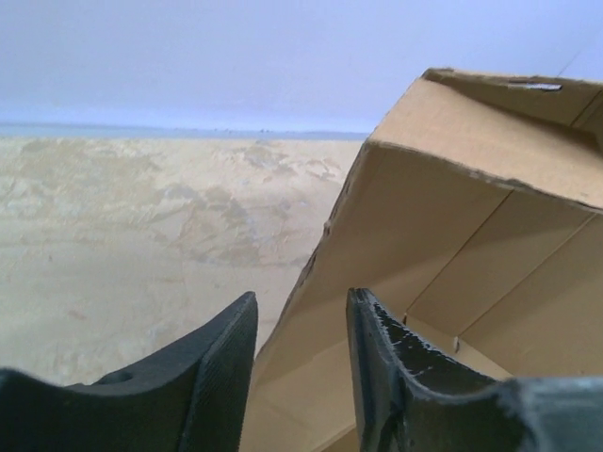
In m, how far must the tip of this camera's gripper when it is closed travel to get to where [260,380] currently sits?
0.19

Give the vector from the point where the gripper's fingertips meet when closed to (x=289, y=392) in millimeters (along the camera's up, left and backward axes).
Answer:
(-104, 11, -167)

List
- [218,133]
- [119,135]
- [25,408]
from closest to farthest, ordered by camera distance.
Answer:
[25,408], [119,135], [218,133]

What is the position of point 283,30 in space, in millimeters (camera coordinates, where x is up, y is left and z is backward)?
(218, 20, -455)

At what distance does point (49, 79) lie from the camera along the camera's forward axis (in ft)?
1.28

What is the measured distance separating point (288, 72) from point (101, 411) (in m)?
0.50

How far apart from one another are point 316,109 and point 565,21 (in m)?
0.48

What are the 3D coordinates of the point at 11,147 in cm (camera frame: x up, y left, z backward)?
(6.8, 25.0, -36.6)

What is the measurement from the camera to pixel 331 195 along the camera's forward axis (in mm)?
495

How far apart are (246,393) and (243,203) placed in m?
0.31

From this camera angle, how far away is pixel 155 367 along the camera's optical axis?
0.08m

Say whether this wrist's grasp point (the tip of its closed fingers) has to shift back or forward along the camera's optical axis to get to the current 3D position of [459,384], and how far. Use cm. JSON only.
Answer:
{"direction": "back", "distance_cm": 8.0}

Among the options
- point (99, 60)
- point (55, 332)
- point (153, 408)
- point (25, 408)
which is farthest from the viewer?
point (99, 60)

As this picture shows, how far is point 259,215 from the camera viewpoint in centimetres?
42.6

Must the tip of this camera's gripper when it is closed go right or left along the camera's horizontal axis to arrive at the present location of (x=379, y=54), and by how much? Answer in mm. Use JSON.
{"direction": "right", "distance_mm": 104}

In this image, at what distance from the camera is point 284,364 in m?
0.32

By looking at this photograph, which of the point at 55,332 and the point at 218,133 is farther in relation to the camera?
the point at 218,133

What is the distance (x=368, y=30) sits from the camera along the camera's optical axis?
506mm

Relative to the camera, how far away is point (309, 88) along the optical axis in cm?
53.7

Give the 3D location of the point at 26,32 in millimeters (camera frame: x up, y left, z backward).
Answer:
(162, 229, -354)

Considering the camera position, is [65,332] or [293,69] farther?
[293,69]

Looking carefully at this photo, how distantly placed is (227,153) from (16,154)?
0.20m

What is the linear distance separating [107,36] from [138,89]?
62 millimetres

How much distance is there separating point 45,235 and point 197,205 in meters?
0.13

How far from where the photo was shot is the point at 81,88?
0.41 m

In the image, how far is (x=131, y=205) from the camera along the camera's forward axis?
14.70 inches

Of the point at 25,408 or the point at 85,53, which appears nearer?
the point at 25,408
